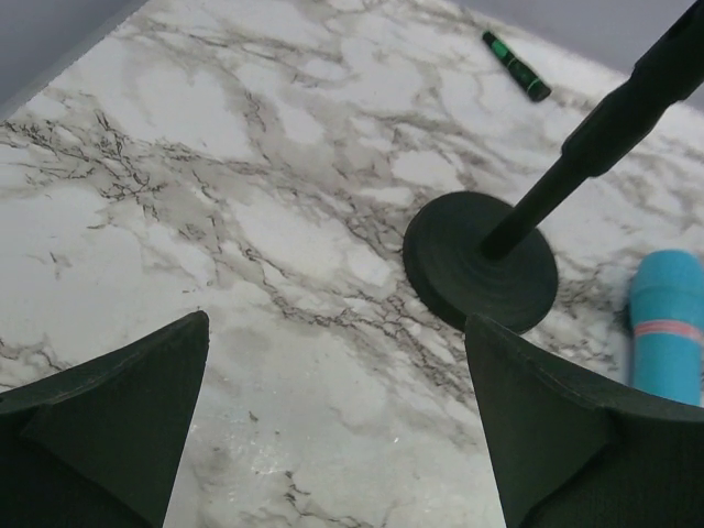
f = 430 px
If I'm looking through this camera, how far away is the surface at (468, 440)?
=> 24.0cm
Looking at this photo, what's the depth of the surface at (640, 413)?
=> 6.4cm
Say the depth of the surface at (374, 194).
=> 31.0cm
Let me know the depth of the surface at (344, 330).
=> 25.4cm
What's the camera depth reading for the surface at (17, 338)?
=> 21.2cm
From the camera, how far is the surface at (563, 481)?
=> 8.0cm
